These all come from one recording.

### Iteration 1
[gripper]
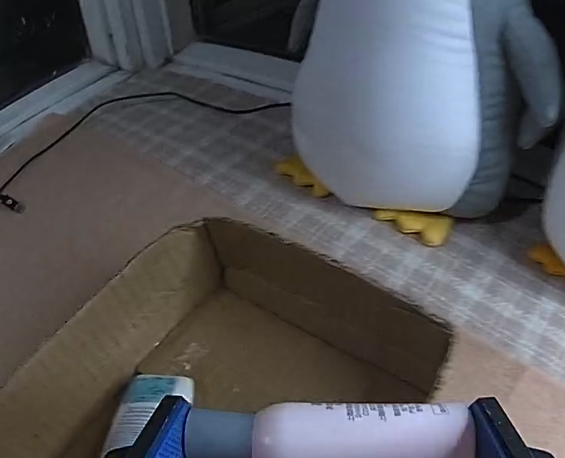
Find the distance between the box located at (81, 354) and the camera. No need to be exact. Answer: 23 centimetres
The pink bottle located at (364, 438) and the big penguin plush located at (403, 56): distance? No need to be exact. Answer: 23 centimetres
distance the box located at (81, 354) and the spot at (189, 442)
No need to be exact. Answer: 15 centimetres

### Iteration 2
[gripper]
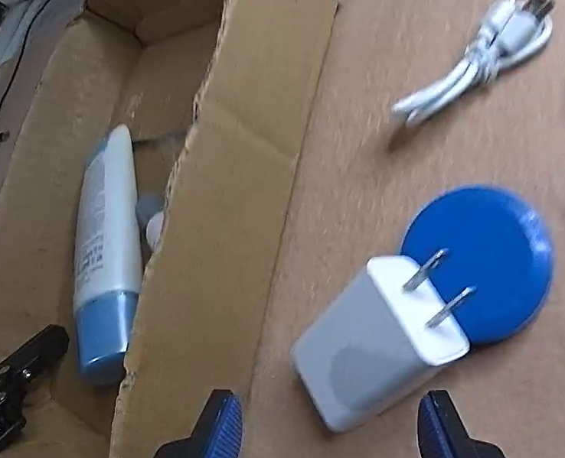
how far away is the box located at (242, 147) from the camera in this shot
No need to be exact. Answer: 16 centimetres
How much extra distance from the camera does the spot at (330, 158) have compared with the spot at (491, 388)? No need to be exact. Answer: 6 centimetres
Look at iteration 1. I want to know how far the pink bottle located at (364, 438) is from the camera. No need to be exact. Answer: 10 centimetres
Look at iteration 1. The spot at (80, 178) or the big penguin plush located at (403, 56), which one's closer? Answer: the big penguin plush located at (403, 56)
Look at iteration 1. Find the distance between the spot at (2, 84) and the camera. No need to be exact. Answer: 54 centimetres
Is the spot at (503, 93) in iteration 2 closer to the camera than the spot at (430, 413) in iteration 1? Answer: no
